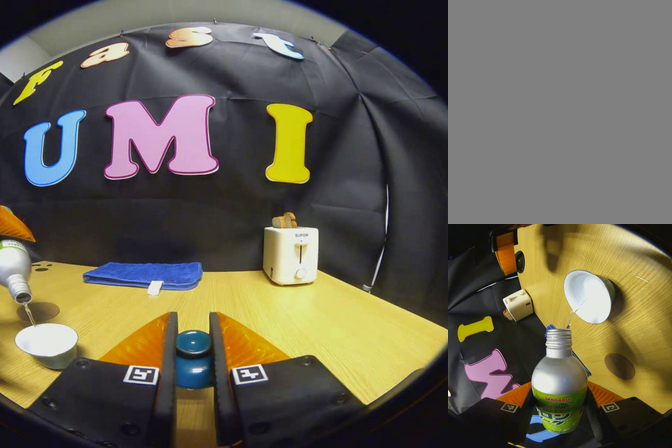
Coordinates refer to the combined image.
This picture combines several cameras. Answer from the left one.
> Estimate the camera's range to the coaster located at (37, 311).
23.7 cm
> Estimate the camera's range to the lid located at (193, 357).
8.8 cm
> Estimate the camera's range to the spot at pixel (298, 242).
49.0 cm
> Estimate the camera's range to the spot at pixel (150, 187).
61.0 cm
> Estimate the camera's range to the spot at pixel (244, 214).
66.5 cm
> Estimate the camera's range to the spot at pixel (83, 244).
62.7 cm
